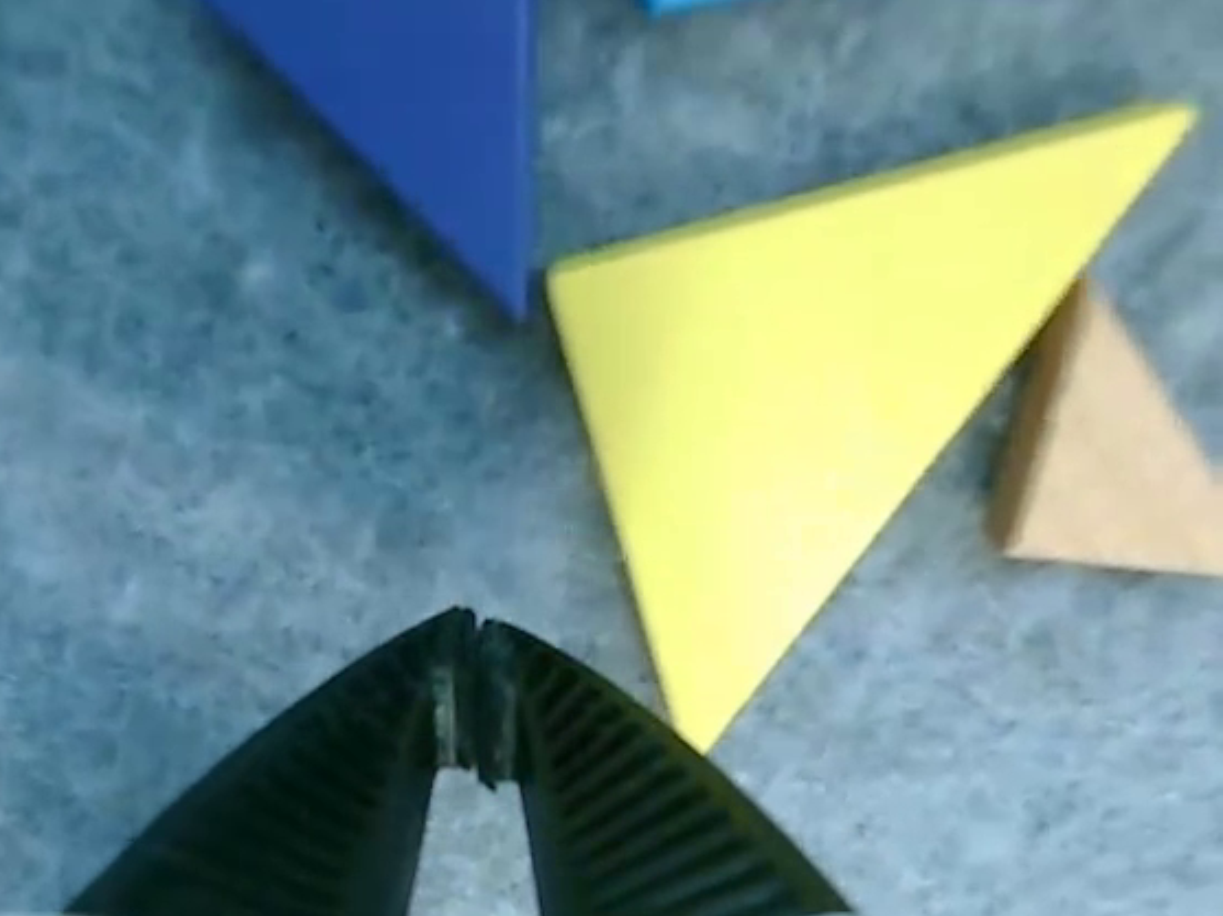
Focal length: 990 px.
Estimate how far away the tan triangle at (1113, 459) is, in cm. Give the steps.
True size ≈ 2.9 cm
Endpoints: (1103, 565), (1126, 329)
Apparent size = √((1126 - 1103)² + (565 - 329)²) = 237 px
Depth = focal length · true size / apparent size = 990 · 2.9 / 237 = 12.1 cm
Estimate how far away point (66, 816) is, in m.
0.148
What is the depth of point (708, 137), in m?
0.112
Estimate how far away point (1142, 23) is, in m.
0.107
